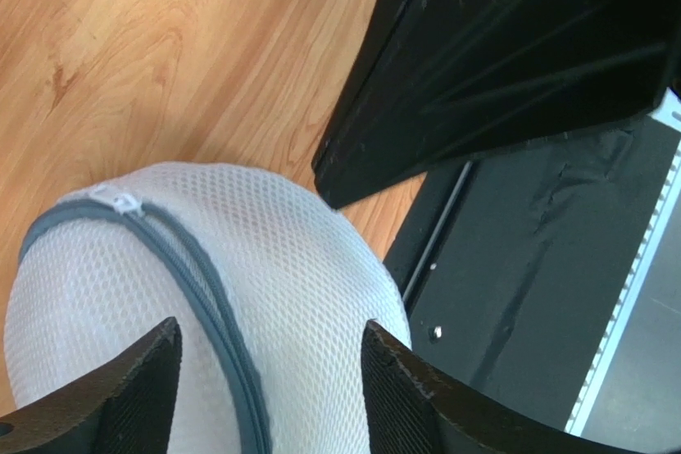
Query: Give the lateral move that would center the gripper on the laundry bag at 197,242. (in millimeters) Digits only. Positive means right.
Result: -23
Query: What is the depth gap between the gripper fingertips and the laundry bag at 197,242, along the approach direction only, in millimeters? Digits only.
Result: 29
